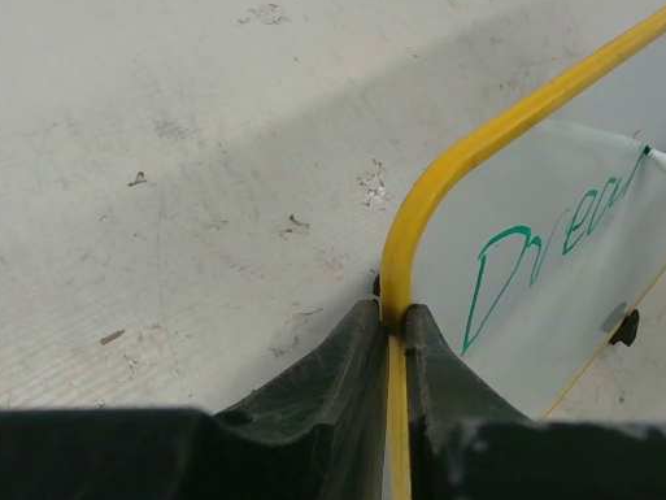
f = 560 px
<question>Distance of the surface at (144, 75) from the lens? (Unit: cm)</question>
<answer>~36.5 centimetres</answer>
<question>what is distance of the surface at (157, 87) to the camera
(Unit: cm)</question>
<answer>~36.6 centimetres</answer>
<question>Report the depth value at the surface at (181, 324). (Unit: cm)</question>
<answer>~32.9 centimetres</answer>
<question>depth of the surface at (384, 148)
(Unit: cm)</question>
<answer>~41.3 centimetres</answer>
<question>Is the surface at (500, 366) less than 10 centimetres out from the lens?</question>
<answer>no</answer>
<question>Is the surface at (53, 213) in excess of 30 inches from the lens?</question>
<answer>no</answer>
